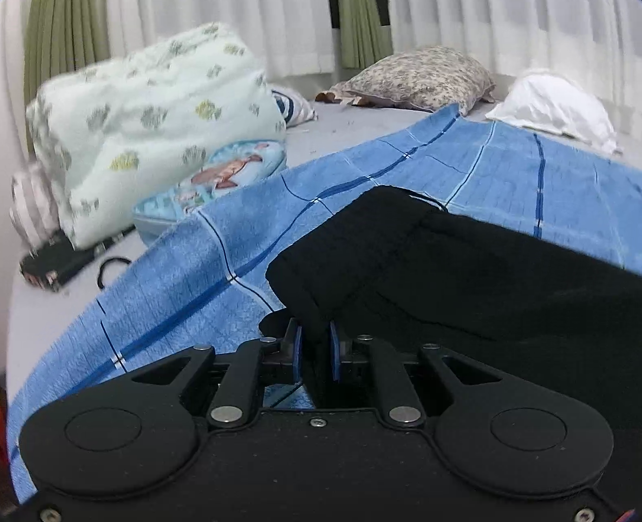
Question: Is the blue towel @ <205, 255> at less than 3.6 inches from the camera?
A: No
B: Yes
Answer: A

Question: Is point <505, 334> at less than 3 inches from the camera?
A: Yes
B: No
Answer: B

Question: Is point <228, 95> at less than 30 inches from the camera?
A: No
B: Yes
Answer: B

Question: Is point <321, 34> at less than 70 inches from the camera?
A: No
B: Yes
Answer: B

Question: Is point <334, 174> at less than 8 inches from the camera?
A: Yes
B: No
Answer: B

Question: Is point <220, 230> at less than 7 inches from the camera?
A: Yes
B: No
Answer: B

